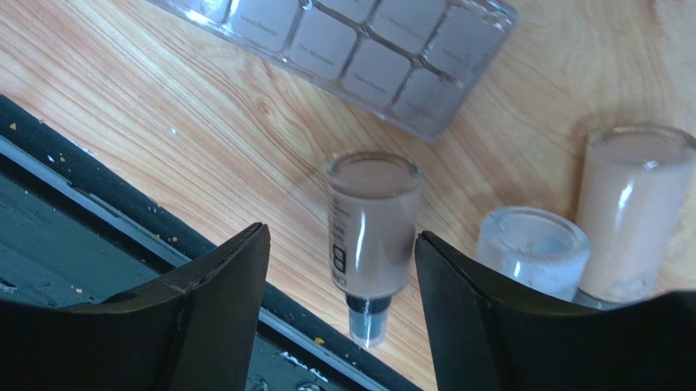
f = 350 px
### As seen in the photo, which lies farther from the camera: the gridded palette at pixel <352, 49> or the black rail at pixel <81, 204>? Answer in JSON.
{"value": "black rail"}

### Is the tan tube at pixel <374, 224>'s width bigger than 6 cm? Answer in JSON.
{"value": false}

